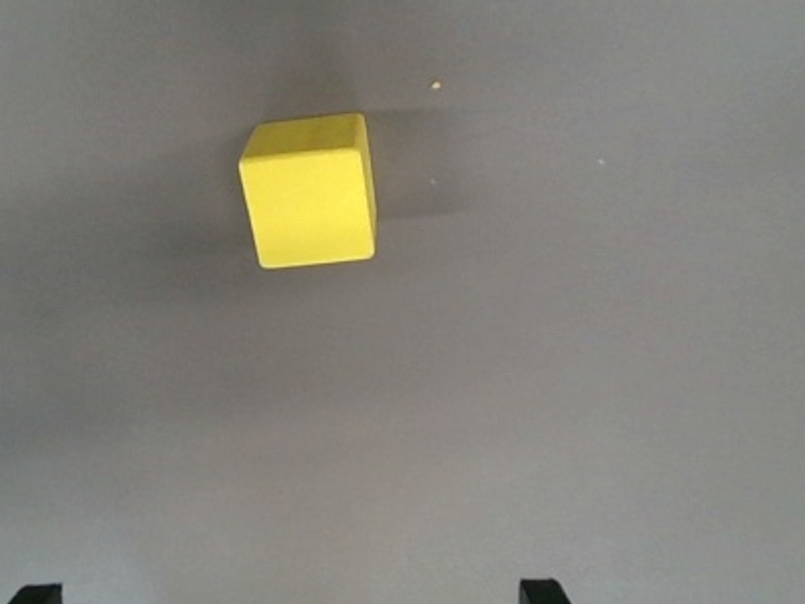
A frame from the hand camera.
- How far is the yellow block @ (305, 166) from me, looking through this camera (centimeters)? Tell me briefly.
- In this image, the depth of the yellow block @ (305, 166) is roughly 30.7 centimeters.
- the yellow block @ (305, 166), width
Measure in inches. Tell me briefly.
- The width across the yellow block @ (305, 166) works out to 2.0 inches.
